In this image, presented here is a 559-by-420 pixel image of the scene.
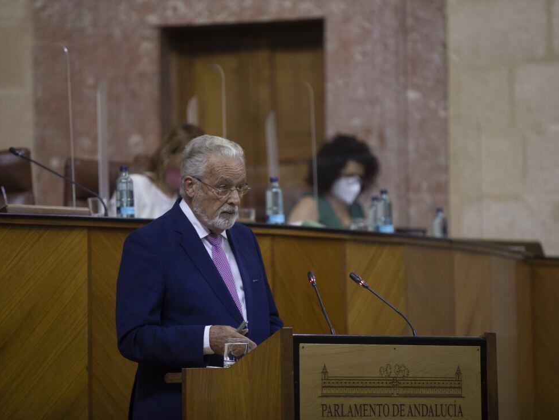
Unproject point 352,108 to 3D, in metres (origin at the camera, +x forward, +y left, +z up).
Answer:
(13.71, -0.58, 0.80)

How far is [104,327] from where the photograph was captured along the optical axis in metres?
6.67

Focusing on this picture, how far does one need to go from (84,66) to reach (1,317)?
7.78 meters

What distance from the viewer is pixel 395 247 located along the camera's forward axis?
8.15 m

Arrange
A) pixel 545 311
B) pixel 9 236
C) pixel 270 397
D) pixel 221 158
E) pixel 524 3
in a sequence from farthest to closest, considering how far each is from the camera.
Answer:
pixel 524 3, pixel 545 311, pixel 9 236, pixel 221 158, pixel 270 397

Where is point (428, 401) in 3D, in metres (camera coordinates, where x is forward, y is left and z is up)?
(4.68, -0.40, -0.52)

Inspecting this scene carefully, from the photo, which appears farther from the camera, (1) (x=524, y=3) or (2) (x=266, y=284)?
(1) (x=524, y=3)

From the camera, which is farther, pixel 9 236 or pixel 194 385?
pixel 9 236

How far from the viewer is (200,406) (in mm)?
4579

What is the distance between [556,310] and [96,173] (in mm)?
2842

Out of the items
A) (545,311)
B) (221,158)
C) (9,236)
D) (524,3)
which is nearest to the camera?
(221,158)

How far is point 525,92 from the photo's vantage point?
1341 centimetres

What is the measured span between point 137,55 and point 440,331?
6.26 metres

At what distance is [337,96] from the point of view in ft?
45.2

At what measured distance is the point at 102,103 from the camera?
13037 mm

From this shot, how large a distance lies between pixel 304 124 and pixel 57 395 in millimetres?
8017

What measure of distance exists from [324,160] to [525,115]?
2350 millimetres

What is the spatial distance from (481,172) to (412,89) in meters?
0.86

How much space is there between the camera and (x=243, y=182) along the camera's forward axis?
560 centimetres

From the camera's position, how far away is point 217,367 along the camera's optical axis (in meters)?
4.77

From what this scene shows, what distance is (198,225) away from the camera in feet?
18.0

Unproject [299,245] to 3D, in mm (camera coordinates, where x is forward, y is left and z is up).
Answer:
(7672, -87, -157)

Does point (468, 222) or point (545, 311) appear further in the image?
point (468, 222)
